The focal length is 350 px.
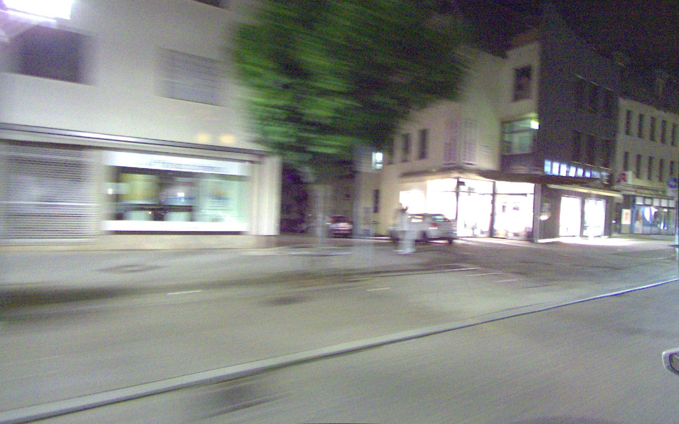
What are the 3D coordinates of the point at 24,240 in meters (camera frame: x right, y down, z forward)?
(-8.20, 0.65, 8.98)

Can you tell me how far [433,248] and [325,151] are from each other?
280 inches

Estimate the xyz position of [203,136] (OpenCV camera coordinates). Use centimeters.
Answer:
(-426, -230, 1069)

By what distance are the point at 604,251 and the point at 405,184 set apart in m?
11.7

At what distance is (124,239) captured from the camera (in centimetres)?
994

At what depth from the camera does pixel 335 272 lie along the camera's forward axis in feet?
24.8

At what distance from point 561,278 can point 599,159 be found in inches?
772

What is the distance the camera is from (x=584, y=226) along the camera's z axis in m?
22.6

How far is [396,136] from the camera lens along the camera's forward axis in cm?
682

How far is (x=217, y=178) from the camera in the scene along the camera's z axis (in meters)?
11.5

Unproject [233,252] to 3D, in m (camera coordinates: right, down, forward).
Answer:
(-3.06, 1.02, 9.78)

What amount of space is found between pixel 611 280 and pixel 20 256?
13.5 meters

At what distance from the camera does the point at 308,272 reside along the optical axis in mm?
7619

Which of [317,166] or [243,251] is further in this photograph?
[243,251]

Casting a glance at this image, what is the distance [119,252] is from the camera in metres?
8.93

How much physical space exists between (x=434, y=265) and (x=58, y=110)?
10.5 metres

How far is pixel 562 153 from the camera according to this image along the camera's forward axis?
19.8 meters

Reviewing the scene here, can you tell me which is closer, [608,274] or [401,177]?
[608,274]

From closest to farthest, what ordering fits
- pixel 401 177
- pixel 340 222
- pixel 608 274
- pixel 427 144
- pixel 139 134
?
1. pixel 608 274
2. pixel 139 134
3. pixel 427 144
4. pixel 401 177
5. pixel 340 222

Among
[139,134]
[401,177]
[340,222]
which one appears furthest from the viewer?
[340,222]

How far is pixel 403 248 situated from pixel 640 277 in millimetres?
6180

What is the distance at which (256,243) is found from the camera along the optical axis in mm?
11630

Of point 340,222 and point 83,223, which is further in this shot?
point 340,222
